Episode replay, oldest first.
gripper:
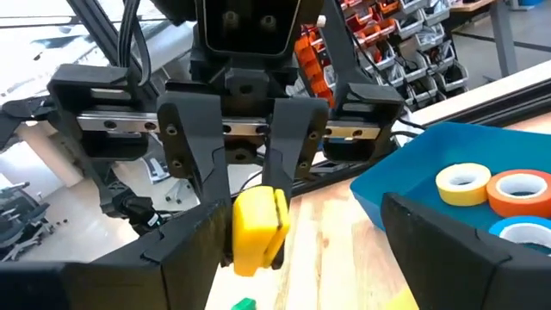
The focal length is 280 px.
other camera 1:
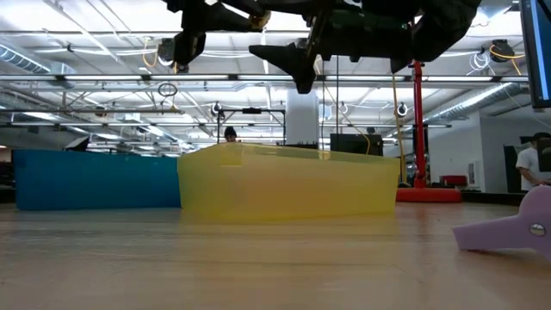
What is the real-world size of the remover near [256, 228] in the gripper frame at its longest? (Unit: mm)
32
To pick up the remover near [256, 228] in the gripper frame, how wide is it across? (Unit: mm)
21
